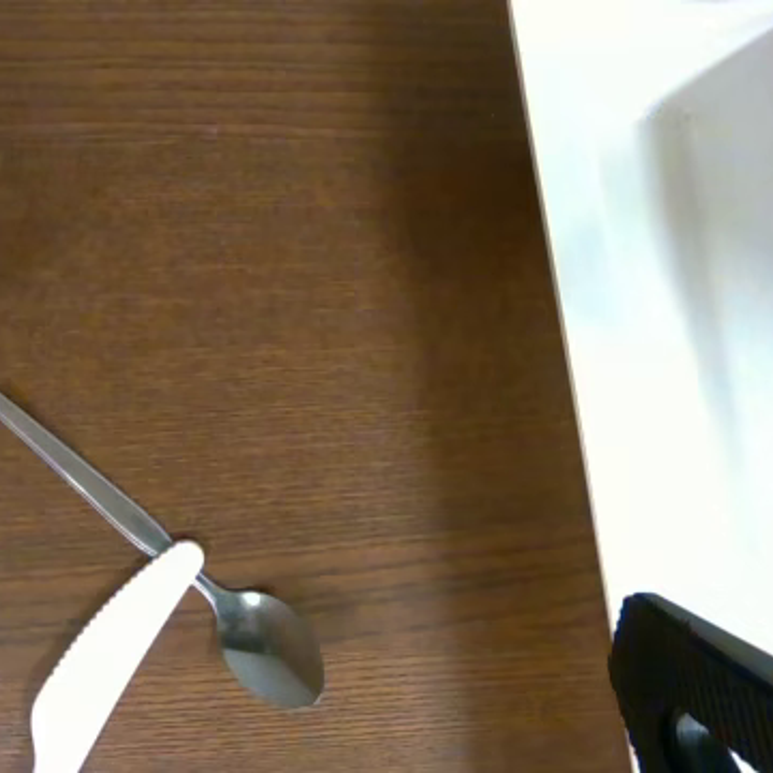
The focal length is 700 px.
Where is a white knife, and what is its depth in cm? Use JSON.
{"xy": [78, 696], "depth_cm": 21.6}
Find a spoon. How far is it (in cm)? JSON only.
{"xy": [269, 645], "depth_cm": 21.3}
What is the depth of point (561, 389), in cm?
23.8
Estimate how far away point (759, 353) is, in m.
0.226
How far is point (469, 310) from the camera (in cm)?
23.9
